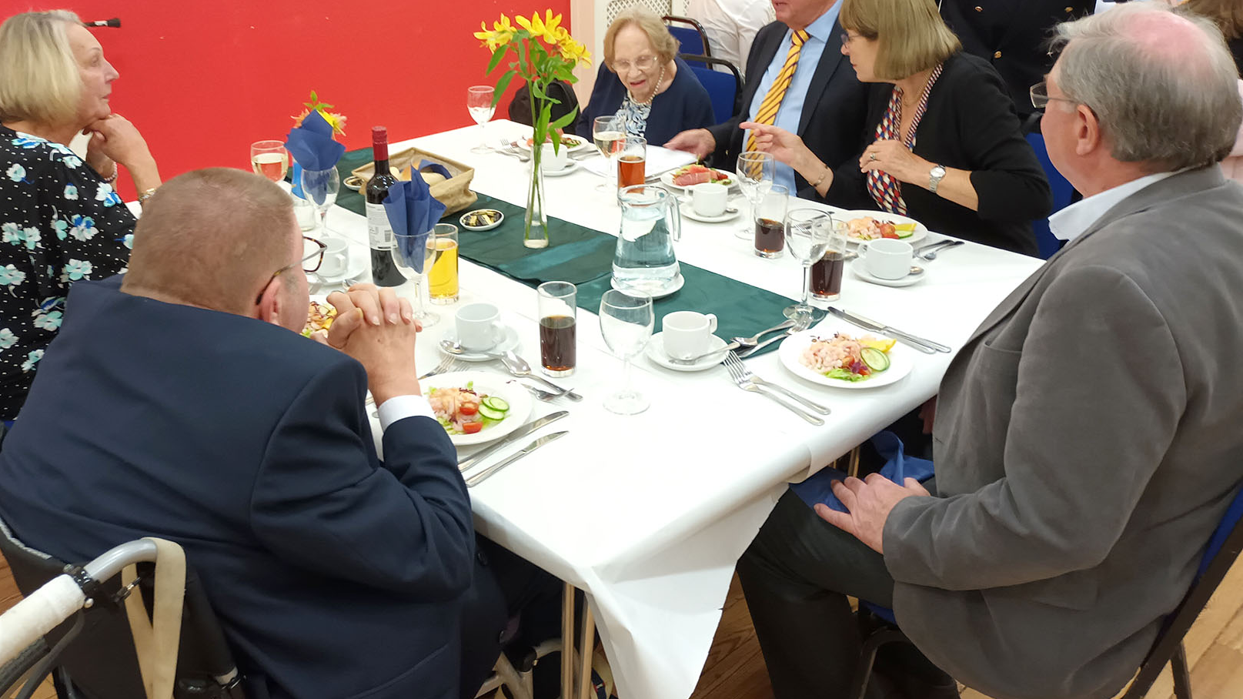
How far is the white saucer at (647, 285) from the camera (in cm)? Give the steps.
Edge pixels: (612, 286), (684, 282)
Physical size ~ 14.8 cm
Size in the image = sqrt((684 - 612)**2 + (286 - 282)**2) = 72 px
Focal length ~ 960 px
Distance = focal length * physical size / size in the image = 960 * 14.8 / 72 = 197.3 cm
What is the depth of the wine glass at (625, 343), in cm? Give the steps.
Edge pixels: (625, 292), (625, 414)
Physical size ~ 19.7 cm
Size in the image = 414 - 292 = 122 px
Distance = focal length * physical size / size in the image = 960 * 19.7 / 122 = 155.0 cm
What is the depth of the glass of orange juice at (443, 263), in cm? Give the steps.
Edge pixels: (443, 222), (443, 304)
Physical size ~ 16.8 cm
Size in the image = 304 - 222 = 82 px
Distance = focal length * physical size / size in the image = 960 * 16.8 / 82 = 196.7 cm
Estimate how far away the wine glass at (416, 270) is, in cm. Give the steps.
Edge pixels: (419, 233), (423, 328)
Physical size ~ 19.0 cm
Size in the image = sqrt((423 - 419)**2 + (328 - 233)**2) = 95 px
Distance = focal length * physical size / size in the image = 960 * 19.0 / 95 = 192.0 cm
